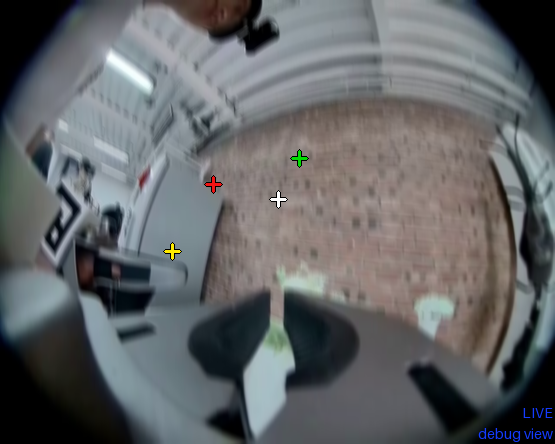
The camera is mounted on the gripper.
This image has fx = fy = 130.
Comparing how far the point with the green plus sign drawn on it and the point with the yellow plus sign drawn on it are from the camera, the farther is the point with the green plus sign drawn on it.
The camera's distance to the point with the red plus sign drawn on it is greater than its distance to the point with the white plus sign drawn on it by 43.4 centimetres.
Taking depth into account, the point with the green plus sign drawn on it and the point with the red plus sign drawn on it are 93.4 centimetres apart.
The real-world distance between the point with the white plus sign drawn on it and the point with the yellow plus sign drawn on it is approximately 76.3 centimetres.
